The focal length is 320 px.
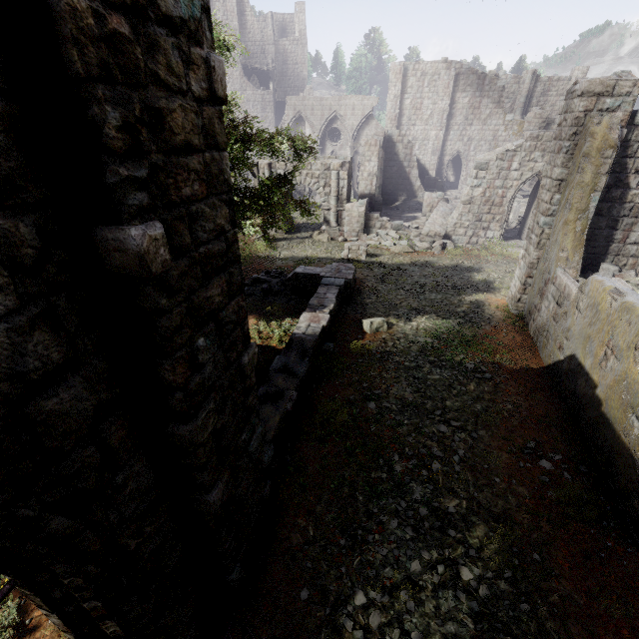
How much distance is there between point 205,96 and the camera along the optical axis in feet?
7.87

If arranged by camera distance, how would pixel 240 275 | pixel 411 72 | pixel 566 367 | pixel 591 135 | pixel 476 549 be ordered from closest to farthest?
pixel 240 275, pixel 476 549, pixel 566 367, pixel 591 135, pixel 411 72

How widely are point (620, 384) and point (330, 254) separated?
15.0 metres

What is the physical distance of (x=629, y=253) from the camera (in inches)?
415

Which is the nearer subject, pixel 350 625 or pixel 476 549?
pixel 350 625

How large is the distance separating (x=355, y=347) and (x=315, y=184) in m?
14.8

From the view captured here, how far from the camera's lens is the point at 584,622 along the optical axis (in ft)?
14.1

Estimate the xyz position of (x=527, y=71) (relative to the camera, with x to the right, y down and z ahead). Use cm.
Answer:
(2390, -2849, 3669)

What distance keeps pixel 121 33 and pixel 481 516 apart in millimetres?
7343

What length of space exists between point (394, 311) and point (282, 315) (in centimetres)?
440

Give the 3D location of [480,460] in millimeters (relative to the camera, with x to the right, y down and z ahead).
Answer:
(3294, 2886, 6527)

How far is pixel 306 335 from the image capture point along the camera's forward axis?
895cm

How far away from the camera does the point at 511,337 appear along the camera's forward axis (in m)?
10.7

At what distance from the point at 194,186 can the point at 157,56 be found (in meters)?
0.75

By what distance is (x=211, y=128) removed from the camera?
8.26ft

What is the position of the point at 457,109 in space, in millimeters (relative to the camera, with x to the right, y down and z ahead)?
(14242, -21646, 32906)

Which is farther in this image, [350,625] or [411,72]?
[411,72]

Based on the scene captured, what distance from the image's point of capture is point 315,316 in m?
10.0

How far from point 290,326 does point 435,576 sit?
7.90 metres

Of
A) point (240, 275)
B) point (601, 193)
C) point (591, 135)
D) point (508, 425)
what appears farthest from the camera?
point (601, 193)

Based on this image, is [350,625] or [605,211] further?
[605,211]

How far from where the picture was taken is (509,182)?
18094 millimetres

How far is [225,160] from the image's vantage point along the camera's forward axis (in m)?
2.77
